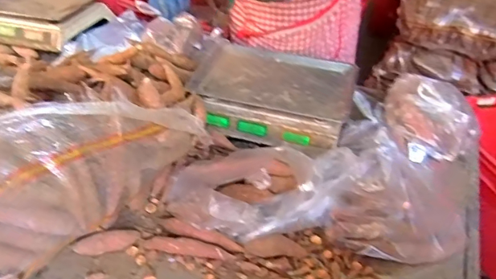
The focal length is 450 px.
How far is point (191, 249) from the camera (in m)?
0.699
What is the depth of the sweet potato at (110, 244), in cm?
72.7
